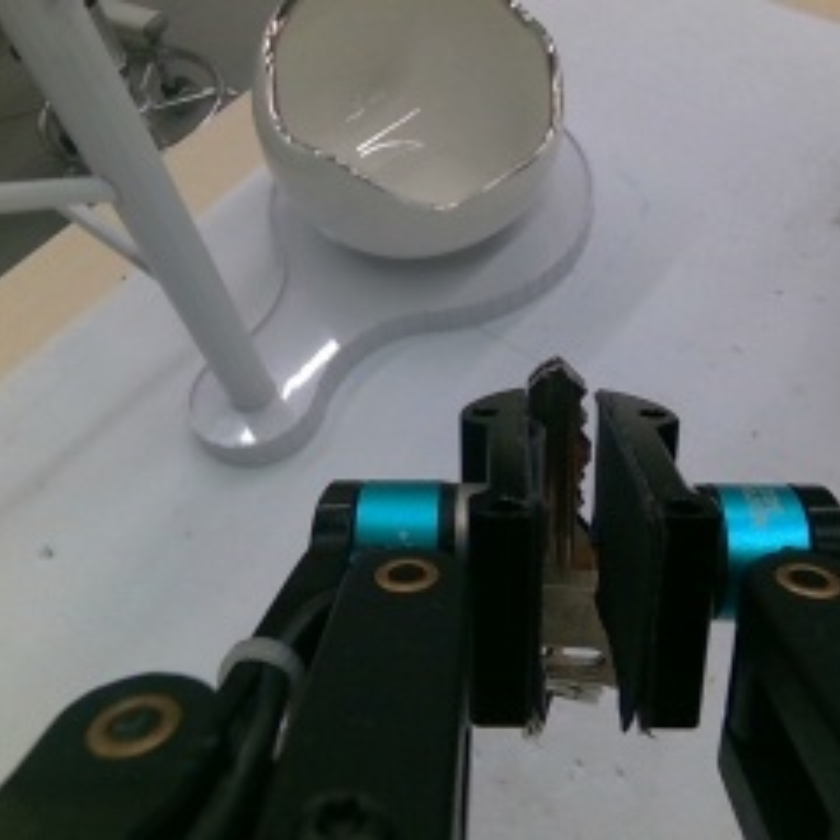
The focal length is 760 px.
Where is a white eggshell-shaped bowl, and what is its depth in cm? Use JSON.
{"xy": [411, 85], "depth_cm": 36.7}
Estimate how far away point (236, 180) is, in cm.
43.9
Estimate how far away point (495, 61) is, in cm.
34.9
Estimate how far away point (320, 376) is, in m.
0.334
